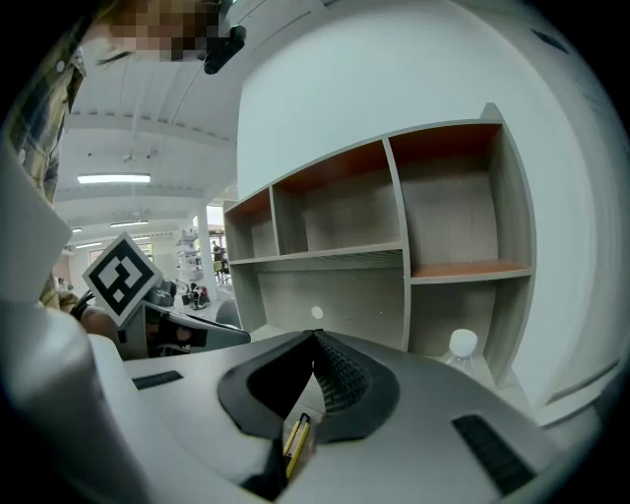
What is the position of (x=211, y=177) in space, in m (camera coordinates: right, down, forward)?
(-2.202, -1.631, 2.548)

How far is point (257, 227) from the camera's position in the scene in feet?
2.107

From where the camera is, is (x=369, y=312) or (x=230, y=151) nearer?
(x=369, y=312)

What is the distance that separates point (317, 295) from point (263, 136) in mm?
745

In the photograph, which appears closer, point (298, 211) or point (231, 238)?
point (298, 211)

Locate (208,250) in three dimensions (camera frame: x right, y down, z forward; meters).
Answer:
(-2.752, -0.111, 3.328)

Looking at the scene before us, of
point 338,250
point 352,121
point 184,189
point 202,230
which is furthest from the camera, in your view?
point 202,230

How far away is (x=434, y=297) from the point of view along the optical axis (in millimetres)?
318

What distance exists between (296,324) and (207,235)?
3.943m

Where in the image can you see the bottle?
(463, 347)

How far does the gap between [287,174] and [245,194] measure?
16.37 inches

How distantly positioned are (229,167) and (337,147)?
293.7 cm

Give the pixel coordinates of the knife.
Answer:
(296, 444)

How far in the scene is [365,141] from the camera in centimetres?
24.8

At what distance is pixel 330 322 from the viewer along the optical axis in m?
0.500

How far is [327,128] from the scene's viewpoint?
406 millimetres

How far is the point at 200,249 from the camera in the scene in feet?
10.424

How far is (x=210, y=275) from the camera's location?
3.307 metres

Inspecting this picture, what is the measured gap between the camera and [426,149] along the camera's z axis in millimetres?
243
